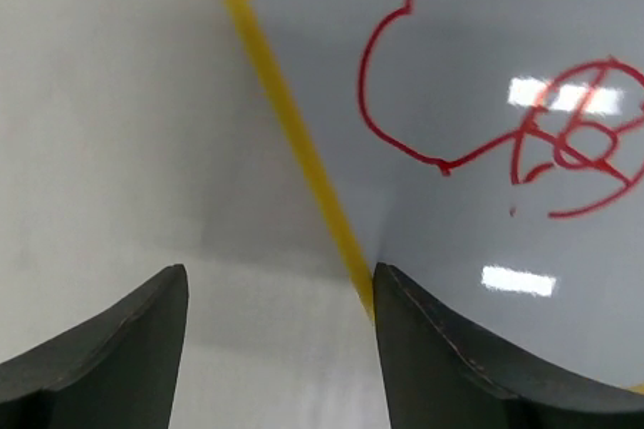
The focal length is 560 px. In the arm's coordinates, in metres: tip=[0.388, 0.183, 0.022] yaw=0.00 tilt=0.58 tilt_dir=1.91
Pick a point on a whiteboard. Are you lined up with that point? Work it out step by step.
Whiteboard: pixel (503, 39)
Spot straight below the gripper: (285, 264)
Error right in the image: about 0.052 m
Error up in the image: about 0.062 m
Image right, in the arm's axes = (cos(yaw), sin(yaw)) = (cos(0.00), sin(0.00)) = (1.000, 0.000)
Image up, in the arm's axes = (-sin(yaw), cos(yaw)) = (0.000, 1.000)
Move = error right * image right + error up * image up = 0.052 * (1.000, 0.000) + 0.062 * (0.000, 1.000) = (0.052, 0.062) m
New position = tip + move = (0.388, 0.183) + (0.052, 0.062) = (0.440, 0.245) m
Distance to move = sqrt(0.052^2 + 0.062^2) = 0.081 m
Lined up (within 0.02 m)? 0.081 >= 0.02, so no
